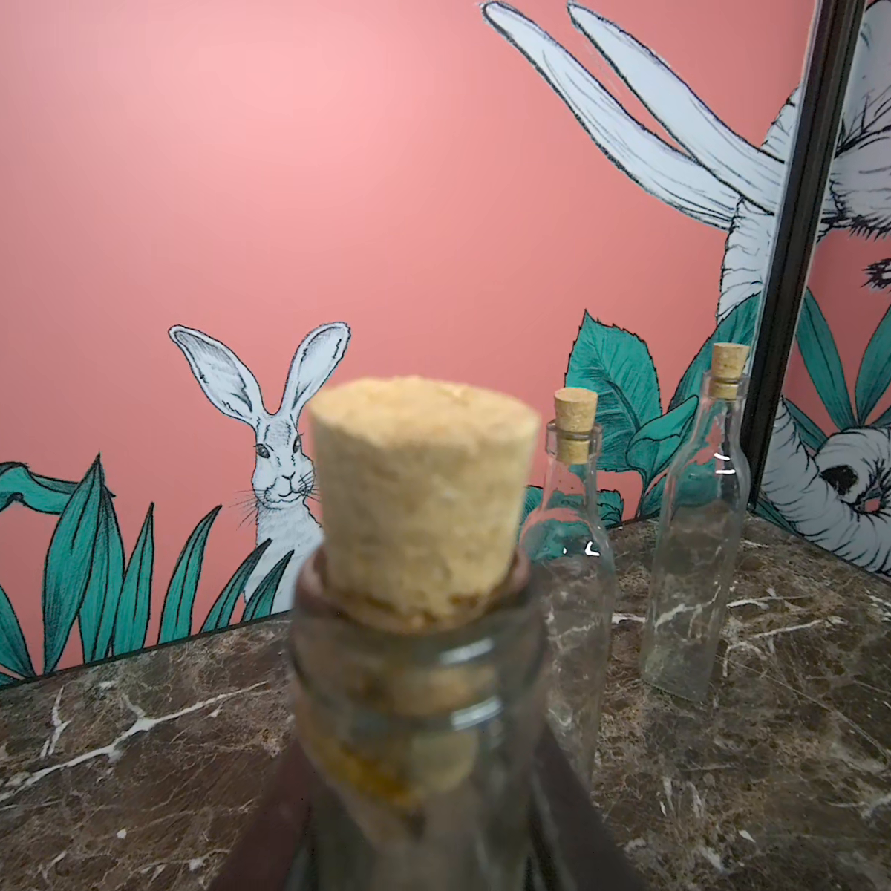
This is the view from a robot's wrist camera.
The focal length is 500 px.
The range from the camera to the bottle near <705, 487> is 36 cm.
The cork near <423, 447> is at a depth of 5 cm.
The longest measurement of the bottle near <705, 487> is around 27 cm.
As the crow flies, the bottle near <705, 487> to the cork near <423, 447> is 37 cm.
